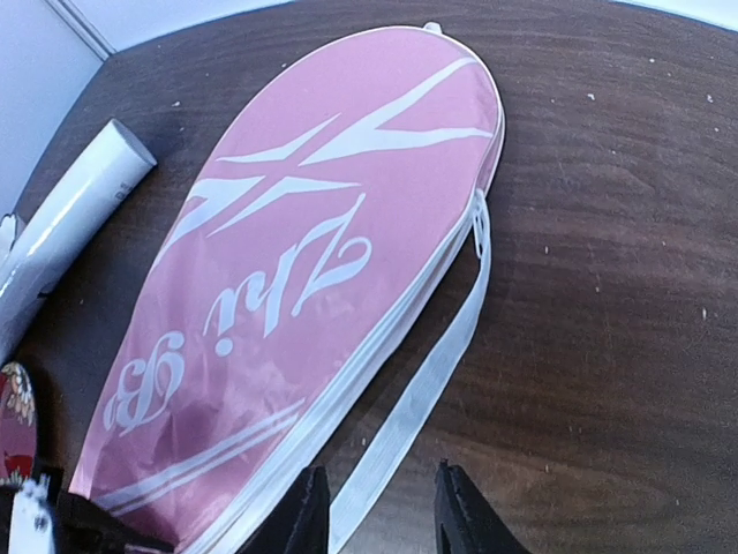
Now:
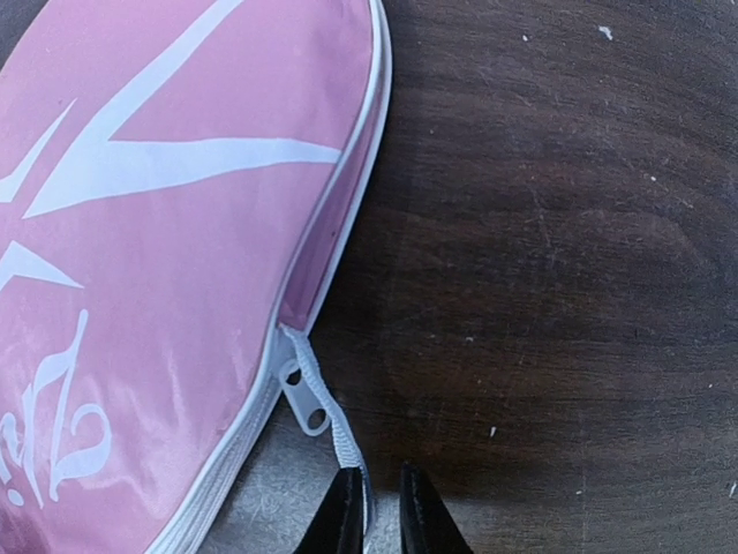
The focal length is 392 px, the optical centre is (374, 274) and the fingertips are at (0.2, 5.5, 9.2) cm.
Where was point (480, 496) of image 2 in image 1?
[542, 284]
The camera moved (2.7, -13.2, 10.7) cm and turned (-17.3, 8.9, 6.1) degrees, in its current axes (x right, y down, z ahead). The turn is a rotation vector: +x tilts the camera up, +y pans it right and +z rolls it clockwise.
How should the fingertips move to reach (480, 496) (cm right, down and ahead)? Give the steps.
In image 1: (542, 284)
Lens distortion: too large to triangulate
Estimated depth ≈ 10.1 cm
Right of the camera ≈ 3.1 cm
Down from the camera ≈ 6.6 cm
From the fingertips = (right, down, depth) − fingertips = (3.1, 6.6, 10.1) − (0.2, 5.5, 9.2) = (2.9, 1.1, 0.9) cm
Would the fingertips close on that exact spot? maybe
